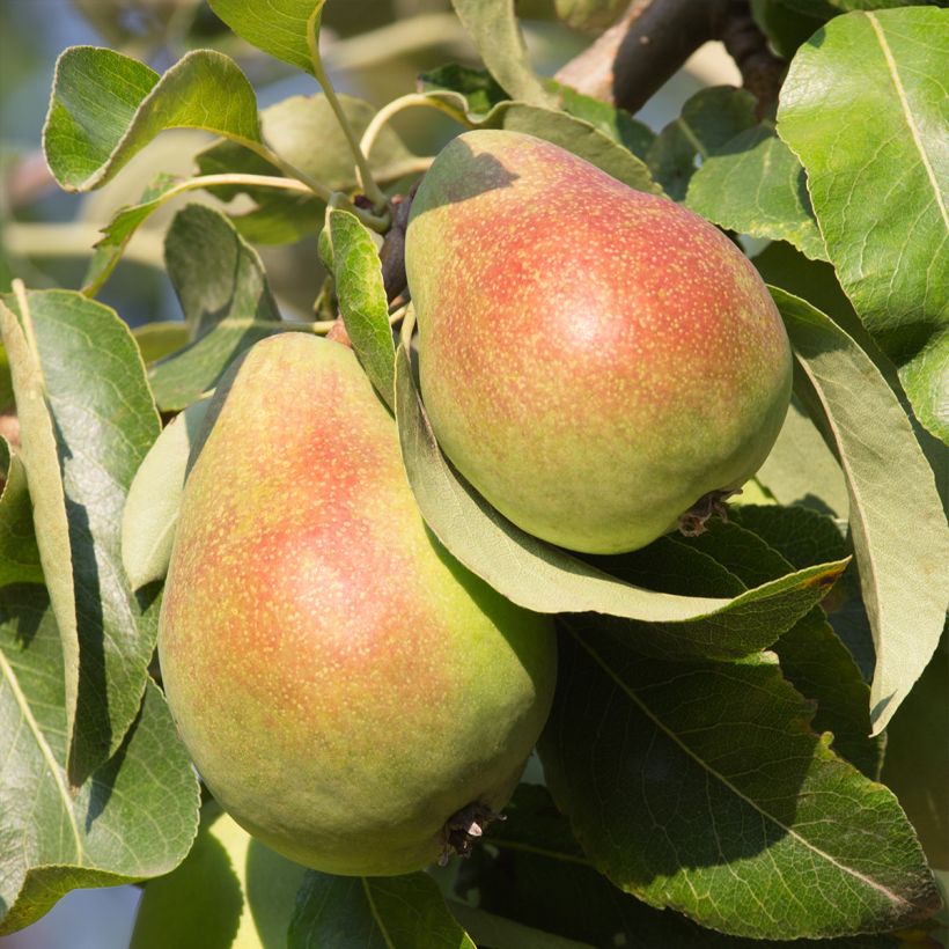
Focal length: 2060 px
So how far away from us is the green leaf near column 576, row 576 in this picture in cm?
34.9 cm.
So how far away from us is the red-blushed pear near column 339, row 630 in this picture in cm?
33.7 cm.
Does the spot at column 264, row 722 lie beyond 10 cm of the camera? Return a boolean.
True
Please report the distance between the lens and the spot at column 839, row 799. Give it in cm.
36.8 cm.
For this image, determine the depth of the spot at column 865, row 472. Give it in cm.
37.1 cm.
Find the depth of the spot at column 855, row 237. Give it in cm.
37.8 cm.
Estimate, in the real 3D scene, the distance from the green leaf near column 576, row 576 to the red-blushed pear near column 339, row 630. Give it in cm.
4.2 cm.
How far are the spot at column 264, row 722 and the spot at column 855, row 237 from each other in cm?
14.0 cm.
